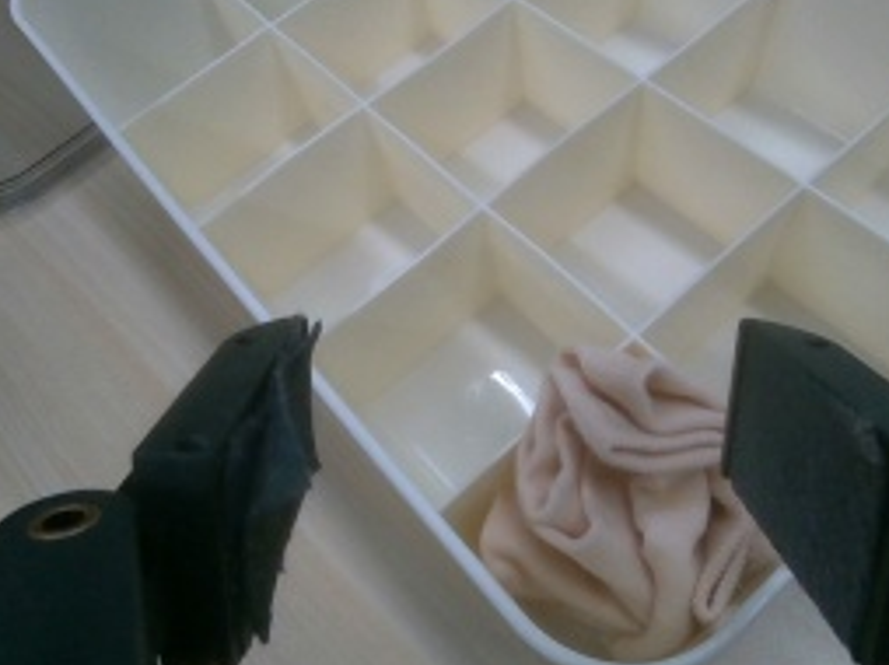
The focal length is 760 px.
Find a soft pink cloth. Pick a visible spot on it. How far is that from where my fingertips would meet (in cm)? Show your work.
Where the fingertips would meet: at (510, 362), depth ≈ 11.2 cm
Soft pink cloth: at (628, 505), depth ≈ 16.5 cm
Forward = object depth - fingertip depth = 16.5 - 11.2 = 5.3 cm
Right of the fingertips ≈ 3.0 cm
Down from the fingertips ≈ 3.4 cm
Total distance = √(forward² + right² + down²) = √(5.3² + 3.0² + 3.4²) = 7.0 cm
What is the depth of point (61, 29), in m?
0.264
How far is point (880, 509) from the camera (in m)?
0.071
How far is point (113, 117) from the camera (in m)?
0.279
